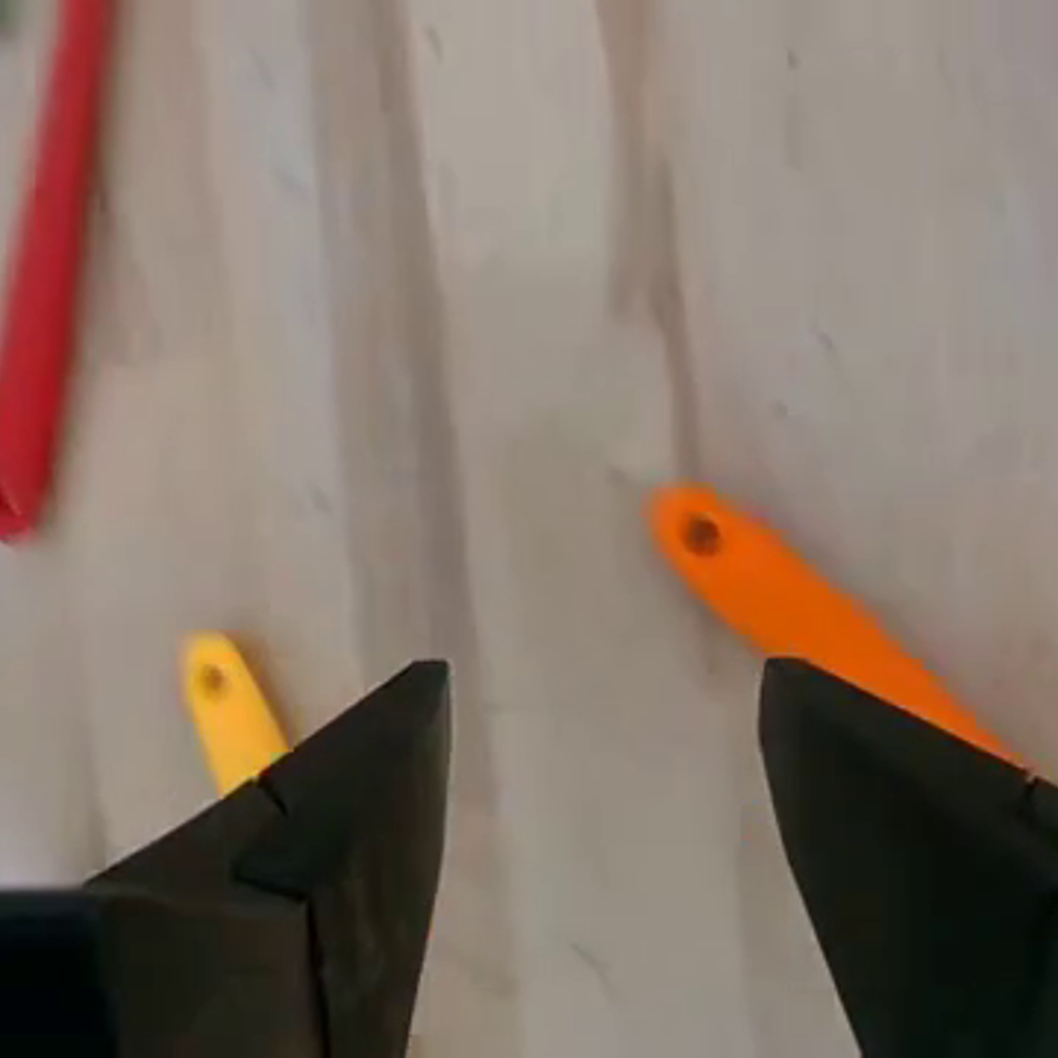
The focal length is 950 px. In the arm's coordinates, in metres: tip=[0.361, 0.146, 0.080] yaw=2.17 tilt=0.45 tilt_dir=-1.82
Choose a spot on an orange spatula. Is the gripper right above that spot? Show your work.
Orange spatula: pixel (815, 624)
Spot straight below the gripper: (688, 617)
Error right in the picture ≈ 0.024 m
Error up in the picture ≈ 0.001 m
Picture right, in the arm's axes = (cos(yaw), sin(yaw)) = (cos(2.17), sin(2.17)) = (-0.564, 0.826)
Picture up, in the arm's axes = (-sin(yaw), cos(yaw)) = (-0.826, -0.564)
Move = error right × picture right + error up × picture up = 0.024 × (-0.564, 0.826) + 0.001 × (-0.826, -0.564) = (-0.014, 0.019) m
Target = tip + move = (0.361, 0.146) + (-0.014, 0.019) = (0.347, 0.165) m
Distance to move = √((-0.014)² + 0.019²) = 0.024 m
Lined up (within 0.02 m)? 0.024 ≥ 0.02, so no
